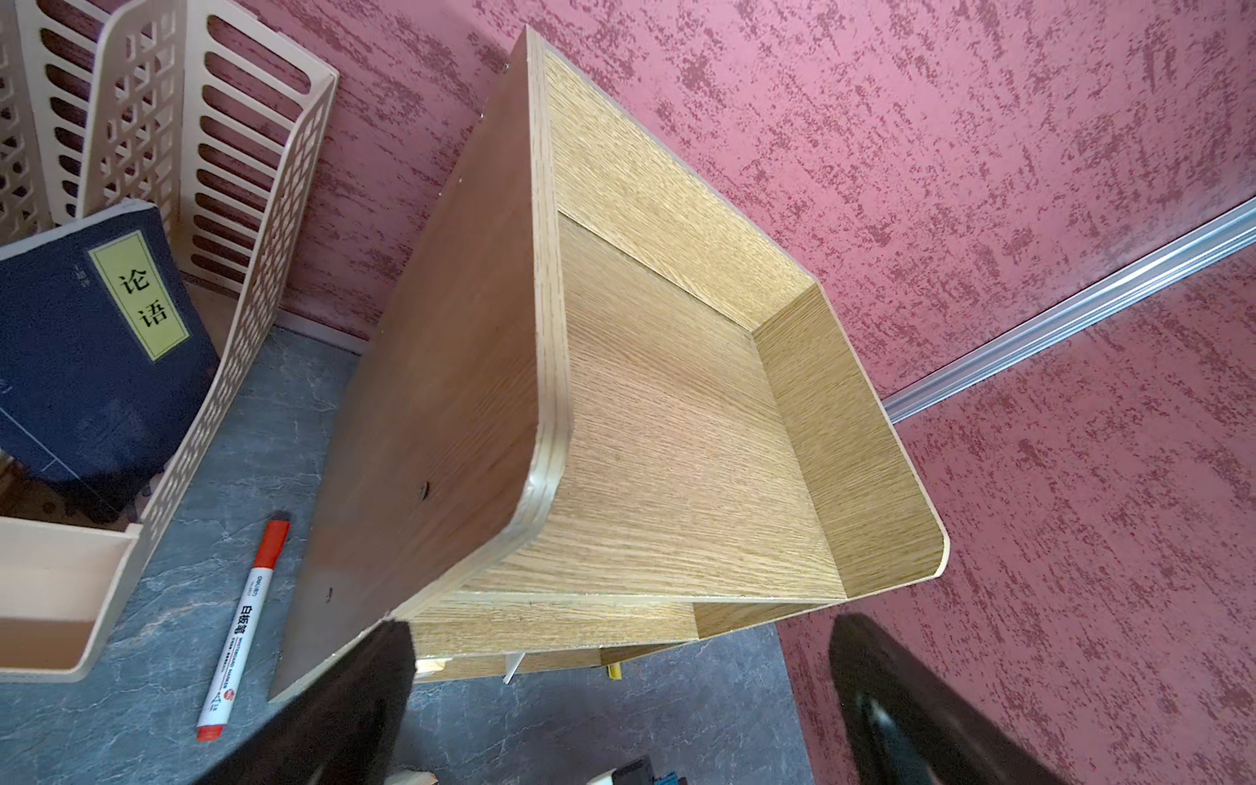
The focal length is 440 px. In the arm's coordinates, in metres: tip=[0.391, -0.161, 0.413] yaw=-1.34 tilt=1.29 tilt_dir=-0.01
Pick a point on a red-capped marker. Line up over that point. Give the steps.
Red-capped marker: at (220, 698)
Where the gripper would land: (460, 697)
Offset right in the image ≈ -0.051 m
Offset up in the image ≈ 0.033 m
Image right, in the arm's axes = (cos(yaw), sin(yaw)) = (cos(-1.34), sin(-1.34)) = (0.229, -0.973)
Image up, in the arm's axes = (-sin(yaw), cos(yaw)) = (0.973, 0.229)
Move = offset right × image right + offset up × image up = -0.051 × (0.229, -0.973) + 0.033 × (0.973, 0.229) = (0.020, 0.057) m
Target = tip + move = (0.391, -0.161) + (0.020, 0.057) = (0.411, -0.104) m
Length of the move = √(0.020² + 0.057²) = 0.060 m
Lined up already (within 0.02 m)? 0.060 ≥ 0.02, so no
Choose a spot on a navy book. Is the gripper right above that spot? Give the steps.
Navy book: at (106, 350)
Where the gripper would land: (460, 697)
Offset right in the image ≈ -0.204 m
Offset up in the image ≈ 0.192 m
Image right, in the arm's axes = (cos(yaw), sin(yaw)) = (cos(-1.34), sin(-1.34)) = (0.229, -0.973)
Image up, in the arm's axes = (-sin(yaw), cos(yaw)) = (0.973, 0.229)
Move = offset right × image right + offset up × image up = -0.204 × (0.229, -0.973) + 0.192 × (0.973, 0.229) = (0.140, 0.242) m
Target = tip + move = (0.391, -0.161) + (0.140, 0.242) = (0.531, 0.081) m
Length of the move = √(0.140² + 0.242²) = 0.280 m
Lined up (within 0.02 m)? 0.280 ≥ 0.02, so no
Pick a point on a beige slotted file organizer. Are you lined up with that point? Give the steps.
Beige slotted file organizer: at (146, 91)
Where the gripper would land: (460, 697)
Offset right in the image ≈ -0.240 m
Offset up in the image ≈ 0.287 m
Image right, in the arm's axes = (cos(yaw), sin(yaw)) = (cos(-1.34), sin(-1.34)) = (0.229, -0.973)
Image up, in the arm's axes = (-sin(yaw), cos(yaw)) = (0.973, 0.229)
Move = offset right × image right + offset up × image up = -0.240 × (0.229, -0.973) + 0.287 × (0.973, 0.229) = (0.224, 0.299) m
Target = tip + move = (0.391, -0.161) + (0.224, 0.299) = (0.615, 0.138) m
Length of the move = √(0.224² + 0.299²) = 0.374 m
Lined up (within 0.02 m)? 0.374 ≥ 0.02, so no
